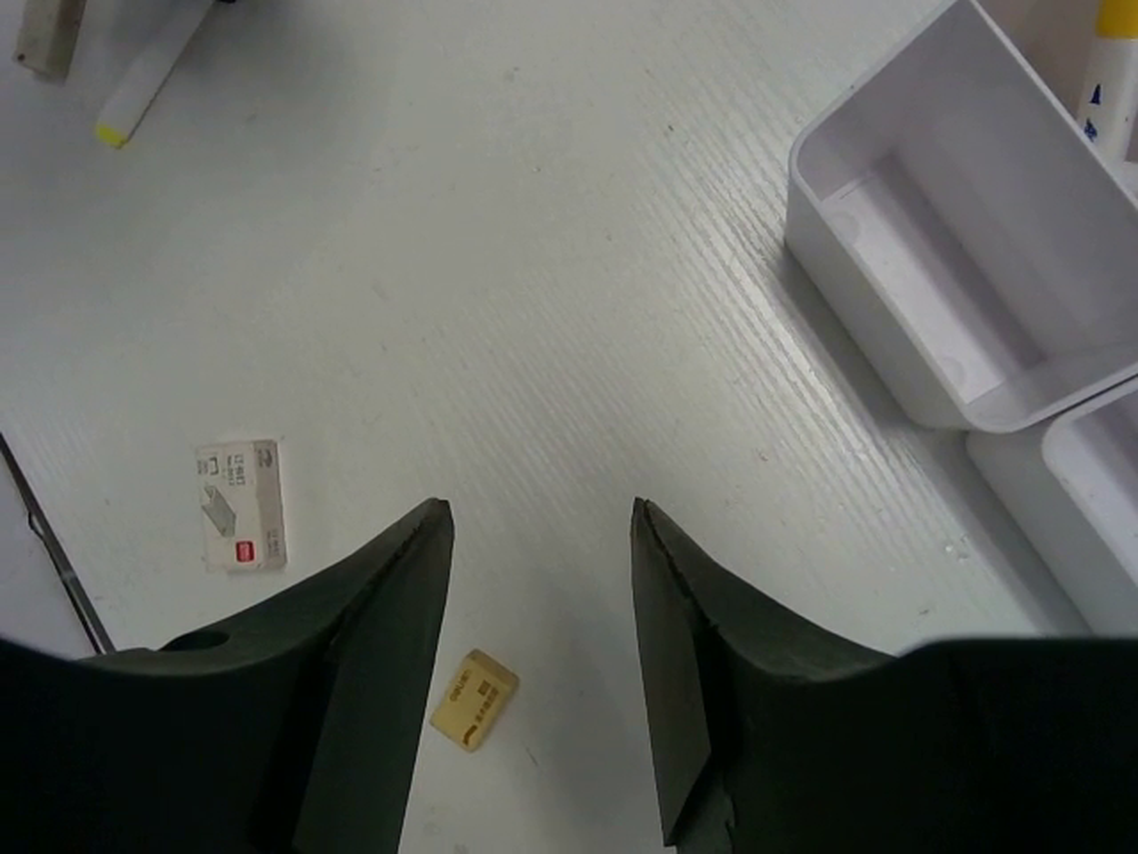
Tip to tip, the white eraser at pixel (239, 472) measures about 2.1 inches.
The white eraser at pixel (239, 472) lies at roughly 11.6 inches from the camera.
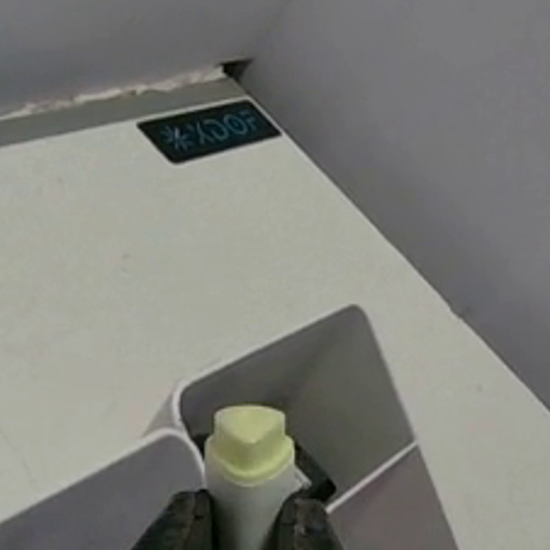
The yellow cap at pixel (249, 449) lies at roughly 5.4 inches from the camera.
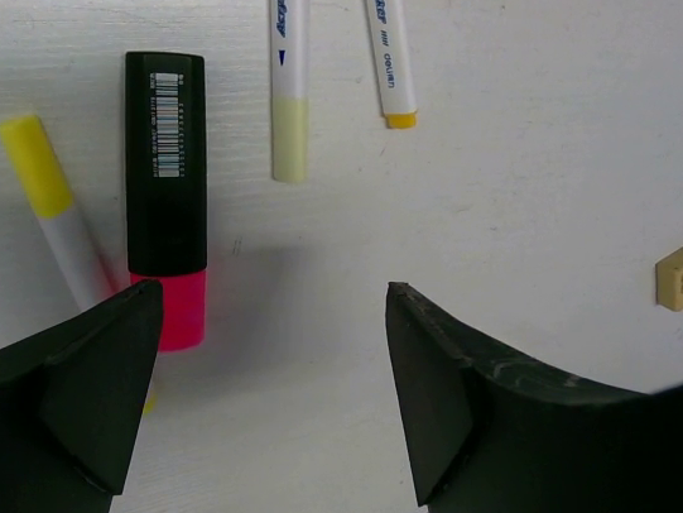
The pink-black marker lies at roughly 6.0 inches from the camera.
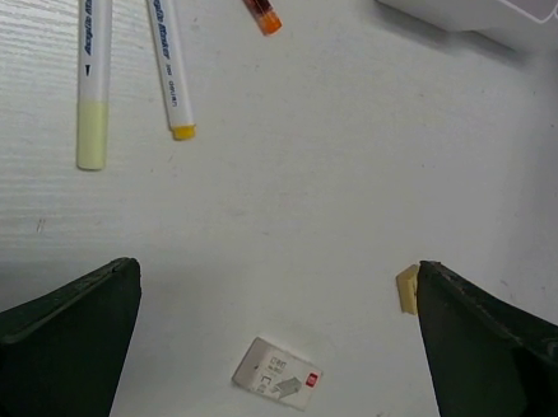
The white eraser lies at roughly 12.0 inches from the camera.
